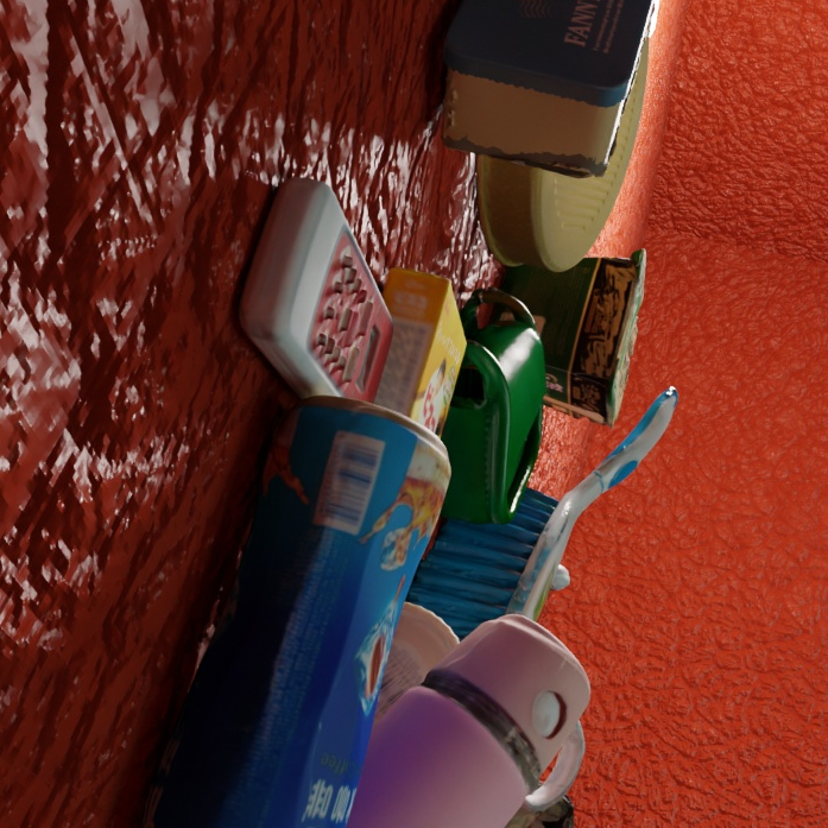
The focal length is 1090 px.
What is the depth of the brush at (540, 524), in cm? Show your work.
Edges: (409, 600), (674, 388)
Physical span across the line of sight ≈ 22.6 cm
Span in the image = √((674 − 409)² + (600 − 388)²) = 339 px
Distance = focal length × physical span ÷ span in the image = 1090 × 22.6 ÷ 339 = 72.7 cm
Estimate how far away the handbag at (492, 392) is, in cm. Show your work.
Edges: (514, 296), (477, 523)
Physical span across the line of sight ≈ 13.7 cm
Span in the image = √((514 − 477)² + (523 − 296)²) = 230 px
Distance = focal length × physical span ÷ span in the image = 1090 × 13.7 ÷ 230 = 64.9 cm
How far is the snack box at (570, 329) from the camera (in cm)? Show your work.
Edges: (593, 257), (594, 421)
Physical span across the line of sight ≈ 12.7 cm
Span in the image = √((594 − 593)² + (421 − 257)²) = 164 px
Distance = focal length × physical span ÷ span in the image = 1090 × 12.7 ÷ 164 = 84.4 cm
